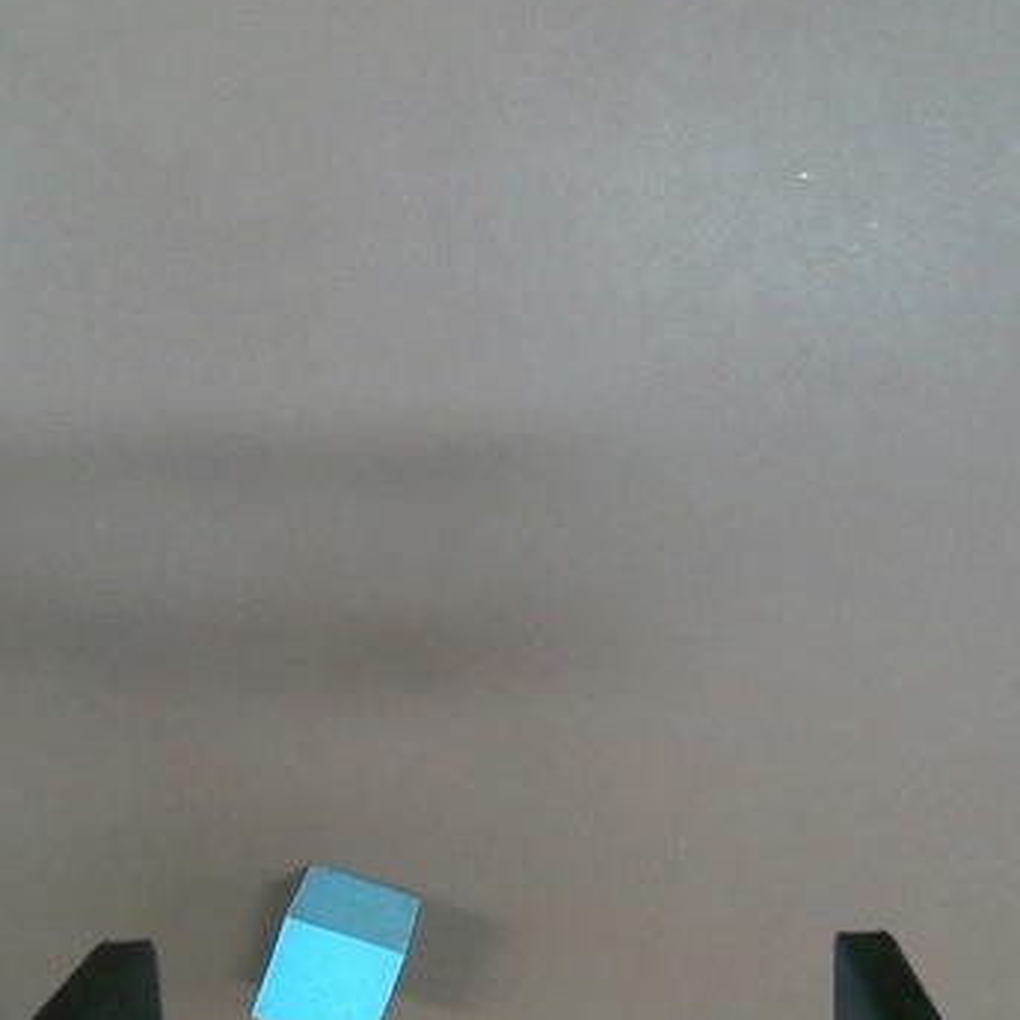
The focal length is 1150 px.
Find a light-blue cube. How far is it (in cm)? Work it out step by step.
Pixel: (342, 950)
Opposite edges: (279, 939), (397, 978)
Span in the image = sqrt((397 - 279)^2 + (978 - 939)^2) = 124 px
Real span: about 6.1 cm
Depth = focal length * real span / span in the image = 1150 * 6.1 / 124 = 56.6 cm
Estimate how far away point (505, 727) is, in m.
0.596
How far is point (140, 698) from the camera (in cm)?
59.5
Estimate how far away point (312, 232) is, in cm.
55.3
